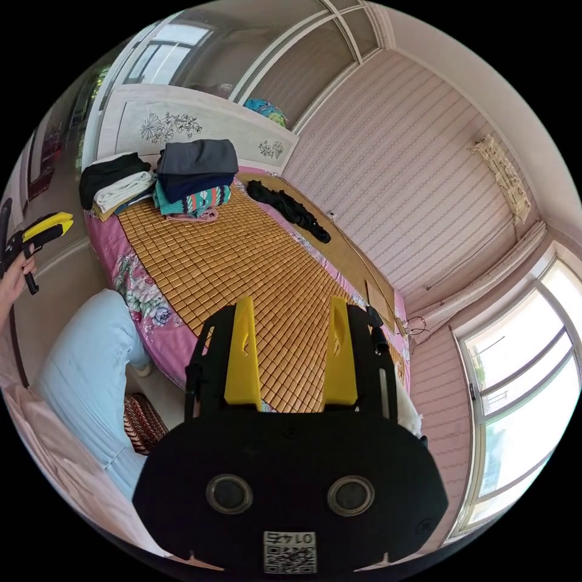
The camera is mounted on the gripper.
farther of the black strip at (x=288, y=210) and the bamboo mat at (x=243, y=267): The black strip
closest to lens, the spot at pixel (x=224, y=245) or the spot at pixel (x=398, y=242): The spot at pixel (x=224, y=245)
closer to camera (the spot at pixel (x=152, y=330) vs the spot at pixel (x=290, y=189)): The spot at pixel (x=152, y=330)
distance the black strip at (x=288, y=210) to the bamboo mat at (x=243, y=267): 0.760m
